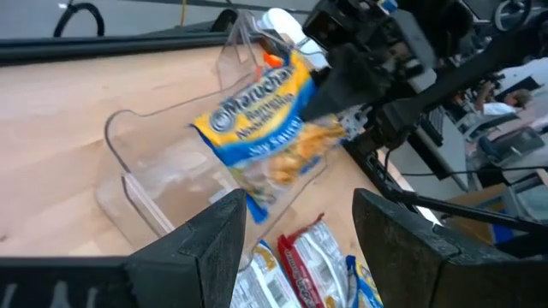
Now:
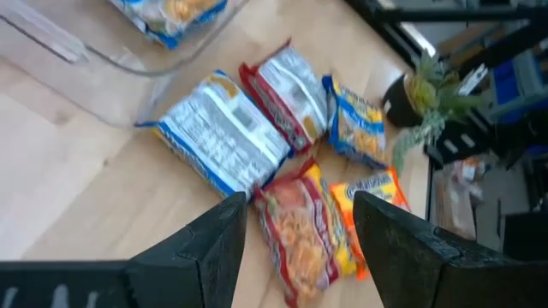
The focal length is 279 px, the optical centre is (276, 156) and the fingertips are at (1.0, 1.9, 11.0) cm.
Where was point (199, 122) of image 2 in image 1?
[240, 294]
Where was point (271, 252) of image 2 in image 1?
out of view
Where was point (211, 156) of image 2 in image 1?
out of view
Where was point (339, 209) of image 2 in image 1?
out of view
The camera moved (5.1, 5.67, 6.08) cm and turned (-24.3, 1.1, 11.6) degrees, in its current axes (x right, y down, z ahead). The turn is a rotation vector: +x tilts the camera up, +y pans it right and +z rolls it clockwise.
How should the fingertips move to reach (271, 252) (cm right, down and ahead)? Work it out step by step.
Match in image 1: out of view, so can't triangulate
Depth by eye ~ 28.2 cm
Right of the camera = (x - centre x) * depth / focal length = (271 - 276) * 28.2 / 279 = -0.5 cm
Down from the camera = (y - centre y) * depth / focal length = (252 - 156) * 28.2 / 279 = 9.7 cm
From the fingertips = (right, down, depth) - fingertips = (-0.5, 9.7, 28.2) - (1.0, 1.9, 11.0) = (-1.5, 7.8, 17.2) cm
Between the fingers? no
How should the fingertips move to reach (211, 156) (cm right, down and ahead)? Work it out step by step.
Match in image 1: out of view, so can't triangulate
Depth by eye ~ 26.3 cm
Right of the camera = (x - centre x) * depth / focal length = (211 - 276) * 26.3 / 279 = -6.1 cm
Down from the camera = (y - centre y) * depth / focal length = (156 - 156) * 26.3 / 279 = 0.0 cm
From the fingertips = (right, down, depth) - fingertips = (-6.1, 0.0, 26.3) - (1.0, 1.9, 11.0) = (-7.1, -1.9, 15.3) cm
Between the fingers? no
